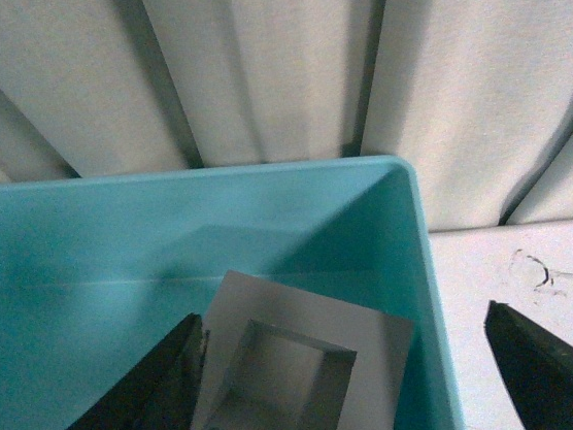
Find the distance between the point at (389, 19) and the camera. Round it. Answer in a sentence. In this image, the depth of the point at (389, 19) is roughly 15 centimetres.
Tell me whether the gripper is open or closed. The gripper is open, with its two dark fingers spread apart.
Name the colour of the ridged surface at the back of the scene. The ridged surface at the back is light grey.
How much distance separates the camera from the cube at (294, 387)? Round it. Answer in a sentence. Seen from the camera, the cube at (294, 387) lies at a depth of 17 centimetres.
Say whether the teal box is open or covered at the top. Open at the top
